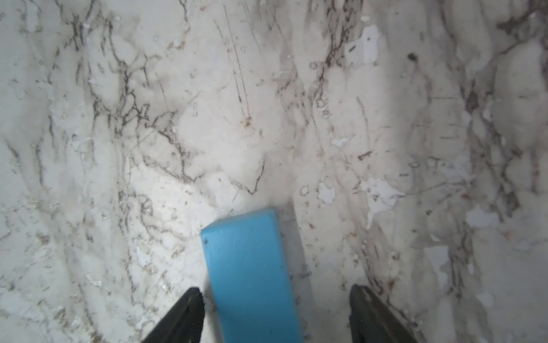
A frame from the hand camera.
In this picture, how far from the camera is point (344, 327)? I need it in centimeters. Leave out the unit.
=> 10.1
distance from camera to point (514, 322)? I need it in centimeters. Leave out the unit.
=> 9.9
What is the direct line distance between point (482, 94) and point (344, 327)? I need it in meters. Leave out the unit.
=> 0.108
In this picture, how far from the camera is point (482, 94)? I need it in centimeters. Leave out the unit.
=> 9.9
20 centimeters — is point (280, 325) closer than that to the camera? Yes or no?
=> yes
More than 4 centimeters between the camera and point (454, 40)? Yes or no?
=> yes
